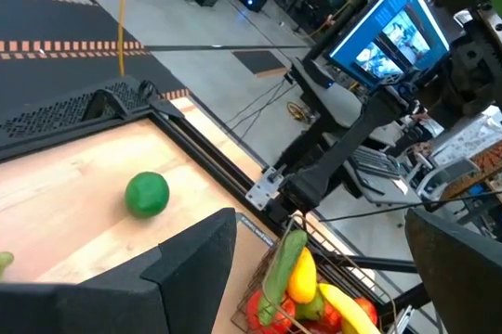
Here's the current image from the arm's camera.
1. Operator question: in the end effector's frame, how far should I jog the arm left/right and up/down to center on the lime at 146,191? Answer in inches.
Move the gripper 9.4 inches left and 5.4 inches down.
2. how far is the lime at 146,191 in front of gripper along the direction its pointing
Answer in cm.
About 33.1 centimeters.
